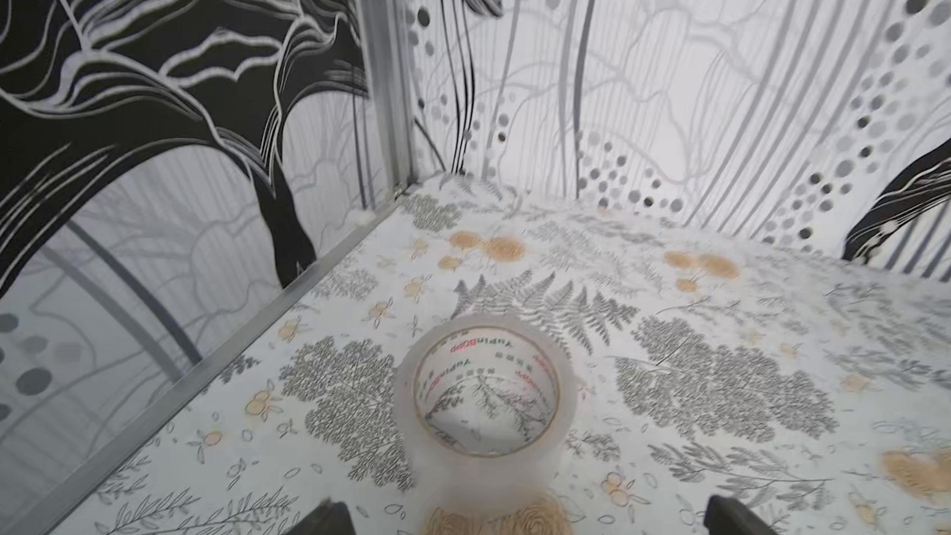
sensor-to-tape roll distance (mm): 254
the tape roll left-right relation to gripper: left
